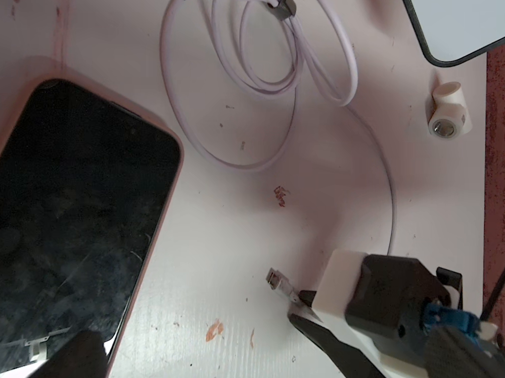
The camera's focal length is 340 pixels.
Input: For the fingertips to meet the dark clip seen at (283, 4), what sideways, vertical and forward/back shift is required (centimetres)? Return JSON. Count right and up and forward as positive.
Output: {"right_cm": 1.1, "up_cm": 6.7, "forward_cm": 17.9}
